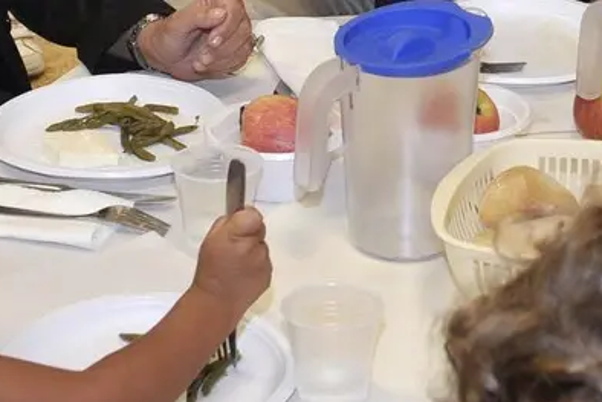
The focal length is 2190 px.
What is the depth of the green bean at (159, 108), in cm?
203.7
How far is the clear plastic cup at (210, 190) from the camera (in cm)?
182.5
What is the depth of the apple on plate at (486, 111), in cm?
194.1
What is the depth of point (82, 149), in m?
1.956
